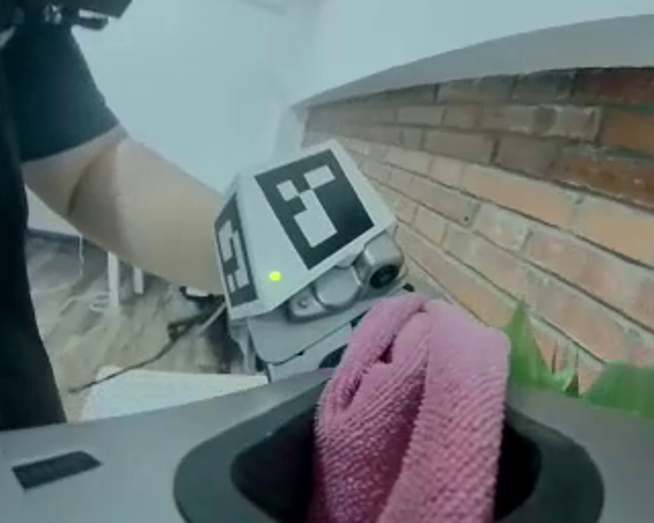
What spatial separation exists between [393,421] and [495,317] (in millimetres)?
417

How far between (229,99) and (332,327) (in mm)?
2541

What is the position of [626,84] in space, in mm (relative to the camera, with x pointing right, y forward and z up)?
(345, 219, 205)

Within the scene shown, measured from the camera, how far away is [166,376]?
2.052 feet

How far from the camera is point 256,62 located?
6.957 ft

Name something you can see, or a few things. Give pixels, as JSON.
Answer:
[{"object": "pink cloth", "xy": [399, 493]}]

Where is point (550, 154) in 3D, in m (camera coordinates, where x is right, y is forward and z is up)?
(0.304, 0.335, 0.145)

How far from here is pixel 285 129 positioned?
2320 millimetres

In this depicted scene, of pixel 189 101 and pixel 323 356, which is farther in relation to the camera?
pixel 189 101

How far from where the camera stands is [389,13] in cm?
59.0

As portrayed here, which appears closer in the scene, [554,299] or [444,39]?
[554,299]

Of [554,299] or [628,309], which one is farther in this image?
[554,299]

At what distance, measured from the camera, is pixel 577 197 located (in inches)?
11.71

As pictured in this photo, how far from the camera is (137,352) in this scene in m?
1.955

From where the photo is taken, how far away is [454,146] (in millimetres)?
546

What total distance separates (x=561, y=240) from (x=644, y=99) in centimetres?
20.3

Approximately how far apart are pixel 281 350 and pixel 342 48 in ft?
3.782

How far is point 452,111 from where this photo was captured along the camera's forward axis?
1.826ft
